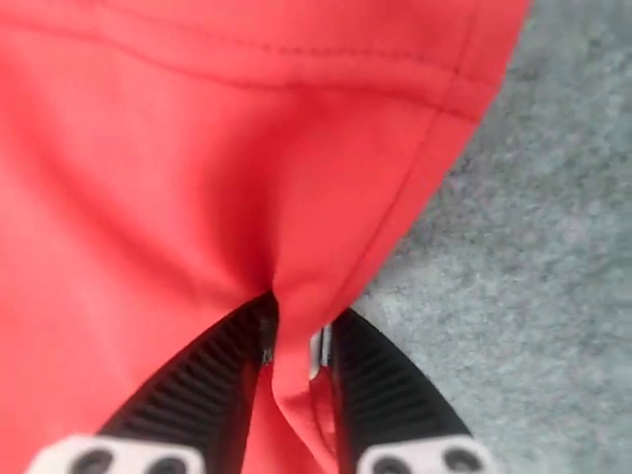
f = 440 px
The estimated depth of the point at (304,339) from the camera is 12.2 centimetres.
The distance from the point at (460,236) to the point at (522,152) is 2.4 centimetres.
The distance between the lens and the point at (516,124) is 9.9 centimetres.
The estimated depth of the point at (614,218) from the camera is 10.9 centimetres.
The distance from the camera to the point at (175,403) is 8.8 centimetres.
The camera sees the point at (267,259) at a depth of 12.3 centimetres.
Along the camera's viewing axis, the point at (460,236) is 11.2 centimetres out.
